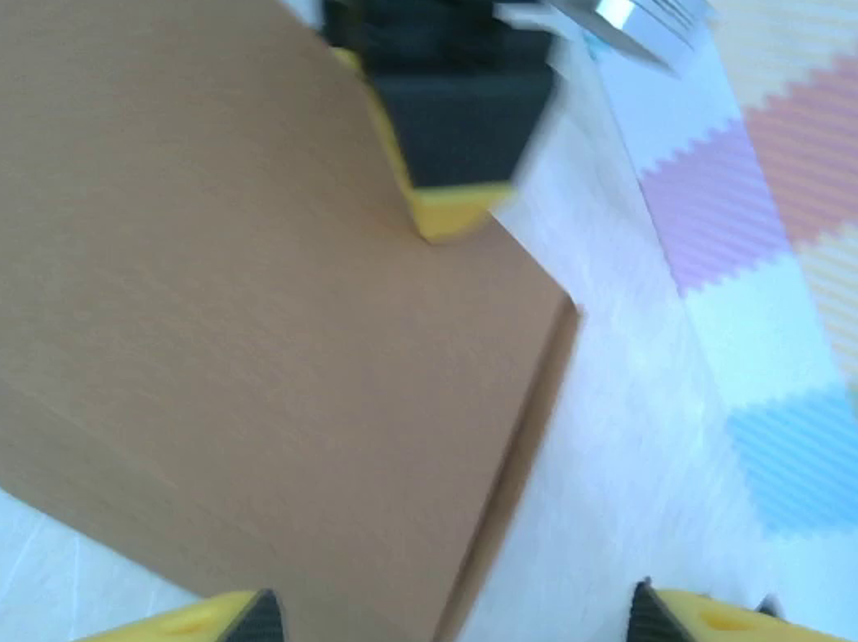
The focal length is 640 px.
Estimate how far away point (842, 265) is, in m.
0.37
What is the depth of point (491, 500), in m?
0.23
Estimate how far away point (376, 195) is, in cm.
23.1
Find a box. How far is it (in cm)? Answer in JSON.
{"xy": [203, 348], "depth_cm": 17.7}
